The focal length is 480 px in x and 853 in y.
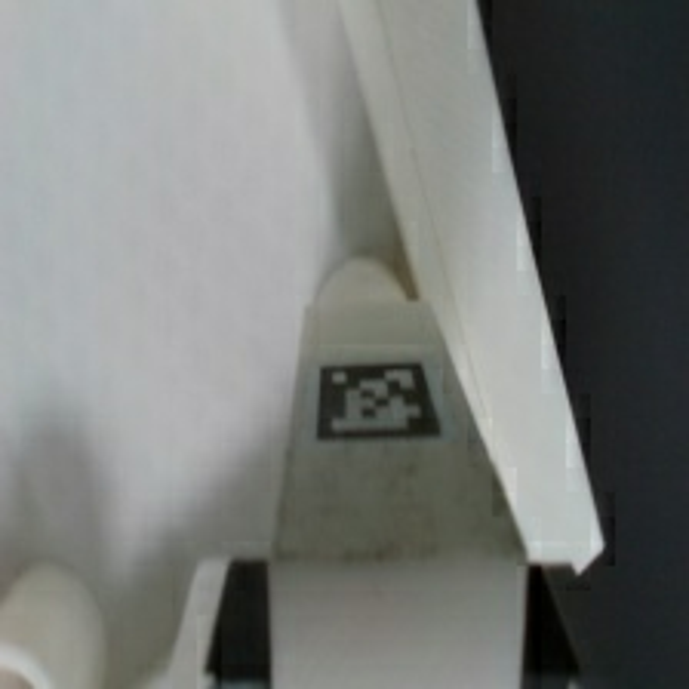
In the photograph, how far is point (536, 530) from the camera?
0.13 metres

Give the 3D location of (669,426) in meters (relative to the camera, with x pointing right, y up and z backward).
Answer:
(0.104, -0.016, -0.159)

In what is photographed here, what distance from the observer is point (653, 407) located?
0.516 ft

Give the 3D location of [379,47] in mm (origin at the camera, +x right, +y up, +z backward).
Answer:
(7, 38, -113)

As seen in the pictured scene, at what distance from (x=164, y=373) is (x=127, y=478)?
2.3cm

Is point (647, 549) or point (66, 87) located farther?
point (647, 549)

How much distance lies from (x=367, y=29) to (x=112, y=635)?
13.1 centimetres

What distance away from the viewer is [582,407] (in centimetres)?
15.6

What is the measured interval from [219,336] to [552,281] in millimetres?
102

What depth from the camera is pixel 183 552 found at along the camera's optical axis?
0.15 m

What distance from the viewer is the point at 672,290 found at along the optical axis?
6.01 inches

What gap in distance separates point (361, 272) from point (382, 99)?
33 mm

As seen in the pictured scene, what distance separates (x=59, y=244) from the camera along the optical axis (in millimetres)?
142

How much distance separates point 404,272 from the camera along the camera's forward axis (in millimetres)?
144

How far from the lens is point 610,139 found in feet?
0.48

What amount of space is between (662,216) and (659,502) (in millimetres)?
54

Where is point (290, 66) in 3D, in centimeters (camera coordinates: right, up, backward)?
(-1.7, 4.3, -13.7)

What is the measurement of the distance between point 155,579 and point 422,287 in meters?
0.10

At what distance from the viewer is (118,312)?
0.14 metres
